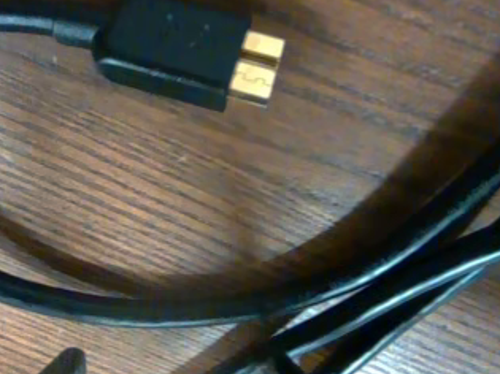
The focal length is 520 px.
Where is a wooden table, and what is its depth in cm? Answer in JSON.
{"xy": [391, 100], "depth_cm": 8.9}
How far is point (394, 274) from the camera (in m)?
0.096
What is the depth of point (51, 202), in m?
0.101
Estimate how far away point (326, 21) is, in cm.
8.6
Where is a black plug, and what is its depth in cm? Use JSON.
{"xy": [188, 49], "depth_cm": 7.8}
